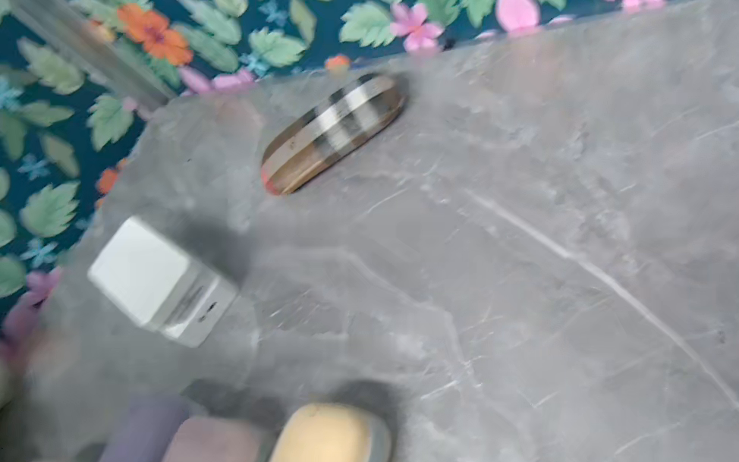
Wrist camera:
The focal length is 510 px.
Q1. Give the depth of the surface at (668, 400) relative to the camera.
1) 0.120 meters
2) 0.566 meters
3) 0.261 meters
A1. 3)

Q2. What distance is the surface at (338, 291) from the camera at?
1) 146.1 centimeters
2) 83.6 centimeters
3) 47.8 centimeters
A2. 3)

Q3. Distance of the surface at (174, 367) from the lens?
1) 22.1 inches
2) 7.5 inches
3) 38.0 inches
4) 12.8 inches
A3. 1)

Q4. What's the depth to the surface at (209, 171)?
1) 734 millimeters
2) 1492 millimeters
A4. 1)

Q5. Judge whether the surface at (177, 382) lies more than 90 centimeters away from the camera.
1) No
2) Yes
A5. 1)

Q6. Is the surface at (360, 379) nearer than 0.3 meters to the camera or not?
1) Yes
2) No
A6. 2)

